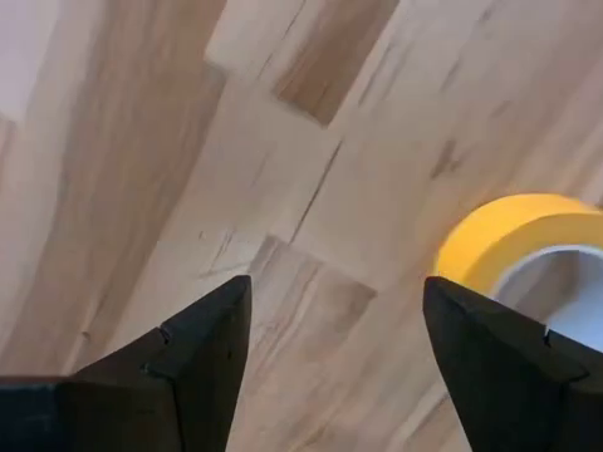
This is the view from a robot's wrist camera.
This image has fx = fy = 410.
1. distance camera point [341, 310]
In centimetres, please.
About 14.4 cm.
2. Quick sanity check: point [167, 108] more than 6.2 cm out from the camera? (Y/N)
Y.
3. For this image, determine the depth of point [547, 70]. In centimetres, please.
About 12.3 cm.
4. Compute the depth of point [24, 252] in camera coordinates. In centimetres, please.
About 13.9 cm.
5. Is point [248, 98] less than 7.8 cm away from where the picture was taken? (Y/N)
N.
